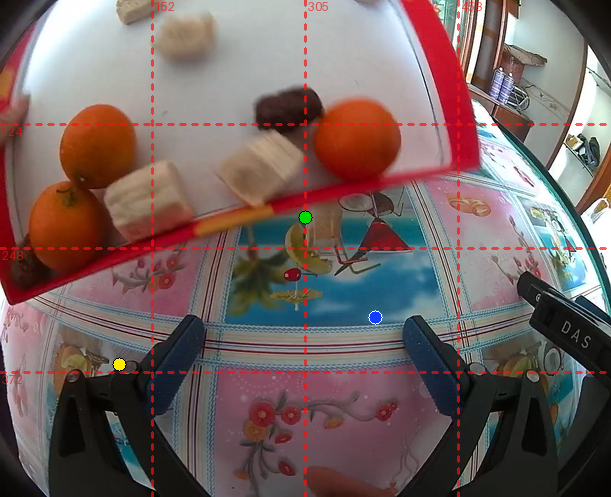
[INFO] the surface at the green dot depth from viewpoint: 153 millimetres
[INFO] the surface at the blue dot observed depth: 114 millimetres
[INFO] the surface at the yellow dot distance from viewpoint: 91 millimetres
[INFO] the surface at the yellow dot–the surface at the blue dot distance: 146 millimetres
